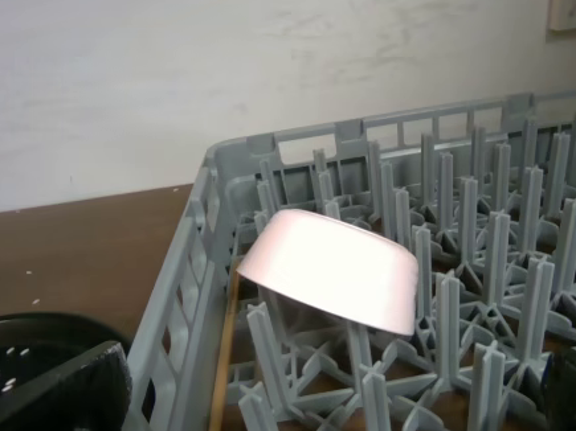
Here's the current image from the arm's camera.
- Does pixel (32, 237) lie farther from the camera than pixel (363, 344)?
- yes
- How much farther away does pixel (528, 68) sit than pixel (472, 120)?
- about 0.099 m
- How much distance lies between pixel (551, 9) and pixel (130, 50), point to point?
- about 0.547 m
- Please tell me the depth of pixel (246, 37) as seen from the camera.
- about 0.554 m
- How far from the camera would you say pixel (551, 9) is?
- about 0.520 m
- Now find how far pixel (32, 237) is from pixel (363, 344).
- about 0.507 m
